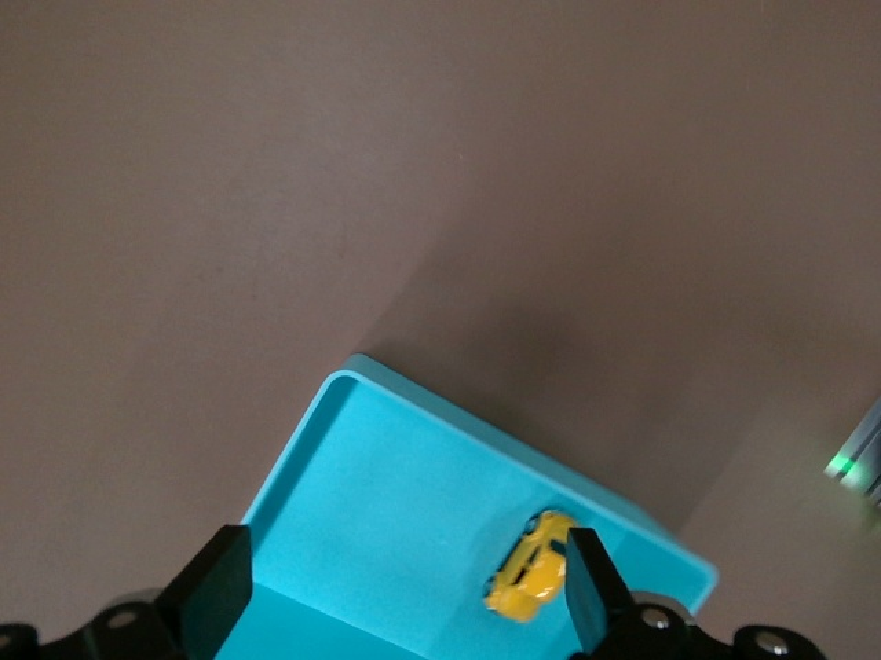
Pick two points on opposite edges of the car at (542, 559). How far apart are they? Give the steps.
Real size ≈ 9.8 cm
Edge pixels: (504, 616), (571, 518)
Size in the image = √((571 - 504)² + (616 - 518)²) = 119 px
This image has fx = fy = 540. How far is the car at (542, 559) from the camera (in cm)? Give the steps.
Distance = focal length · real size / size in the image = 540 · 9.8 / 119 = 44.5 cm
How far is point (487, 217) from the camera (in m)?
0.426
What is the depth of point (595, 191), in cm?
43.1
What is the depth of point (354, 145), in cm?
40.7
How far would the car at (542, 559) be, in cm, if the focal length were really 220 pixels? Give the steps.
Distance = focal length · real size / size in the image = 220 · 9.8 / 119 = 18.1 cm
